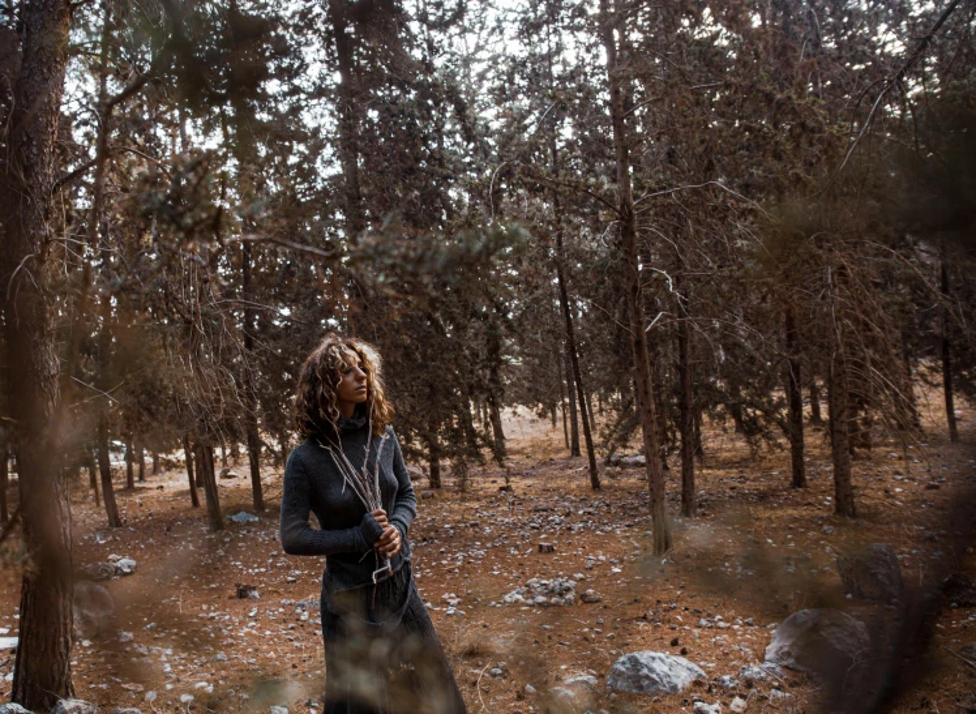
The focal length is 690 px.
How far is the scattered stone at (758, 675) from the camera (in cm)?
419.9
